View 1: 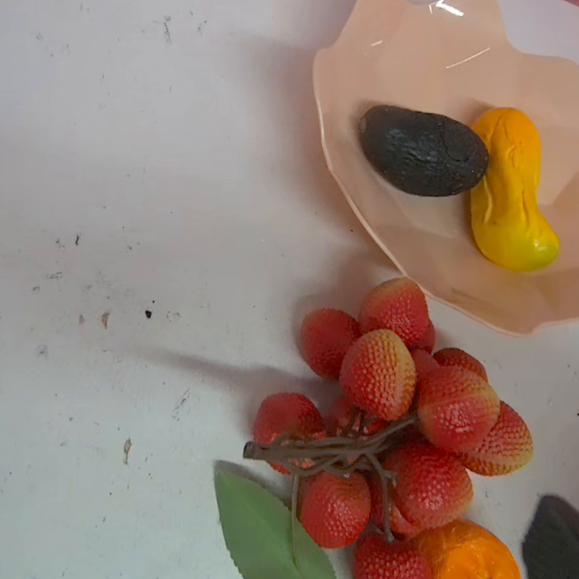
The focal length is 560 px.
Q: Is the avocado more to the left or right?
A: Right
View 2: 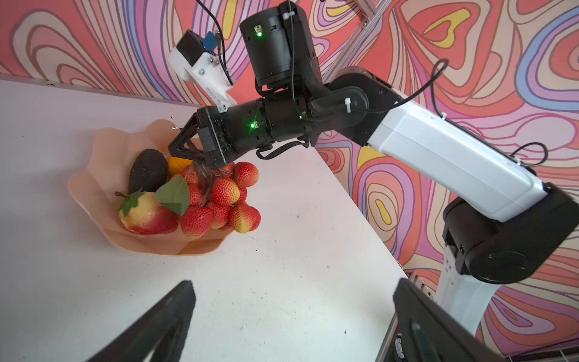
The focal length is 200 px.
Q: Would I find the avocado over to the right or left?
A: Left
